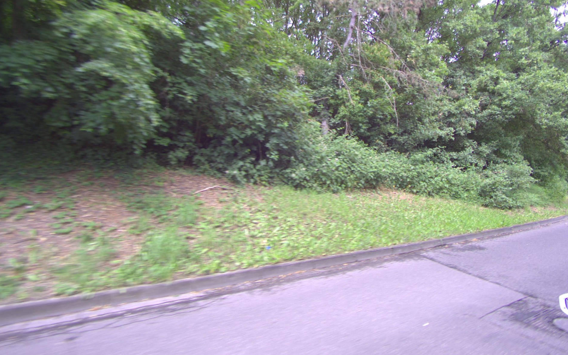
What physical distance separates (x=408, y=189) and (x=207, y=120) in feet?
25.2

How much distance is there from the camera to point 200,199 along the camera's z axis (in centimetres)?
633

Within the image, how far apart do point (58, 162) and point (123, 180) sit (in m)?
1.50

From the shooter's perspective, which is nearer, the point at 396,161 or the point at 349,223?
the point at 349,223

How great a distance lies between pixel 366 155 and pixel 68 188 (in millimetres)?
9364

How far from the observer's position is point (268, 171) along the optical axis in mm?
8290

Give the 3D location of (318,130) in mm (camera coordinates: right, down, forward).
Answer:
(1369, -1778, 11750)

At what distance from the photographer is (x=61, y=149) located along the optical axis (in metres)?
6.52

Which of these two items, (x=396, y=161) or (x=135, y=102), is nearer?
(x=135, y=102)

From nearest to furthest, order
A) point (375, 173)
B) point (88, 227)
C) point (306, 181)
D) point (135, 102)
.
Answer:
point (135, 102)
point (88, 227)
point (306, 181)
point (375, 173)

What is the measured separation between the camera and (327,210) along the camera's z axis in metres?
7.30

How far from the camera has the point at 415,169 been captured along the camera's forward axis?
1179 centimetres

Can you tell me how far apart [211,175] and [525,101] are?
561 inches

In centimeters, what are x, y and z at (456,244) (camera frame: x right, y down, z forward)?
(405, 151, 687)

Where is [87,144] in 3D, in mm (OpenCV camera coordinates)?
(-4610, -746, 7008)

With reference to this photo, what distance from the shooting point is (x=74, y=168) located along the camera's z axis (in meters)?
6.49

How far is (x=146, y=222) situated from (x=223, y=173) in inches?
120

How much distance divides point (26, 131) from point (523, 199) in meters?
19.4

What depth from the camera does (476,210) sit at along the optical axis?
10.3m

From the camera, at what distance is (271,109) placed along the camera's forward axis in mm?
7833

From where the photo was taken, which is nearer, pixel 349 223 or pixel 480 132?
pixel 349 223

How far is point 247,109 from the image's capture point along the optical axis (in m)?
8.80

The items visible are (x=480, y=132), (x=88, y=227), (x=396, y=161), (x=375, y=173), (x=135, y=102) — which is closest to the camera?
(x=135, y=102)
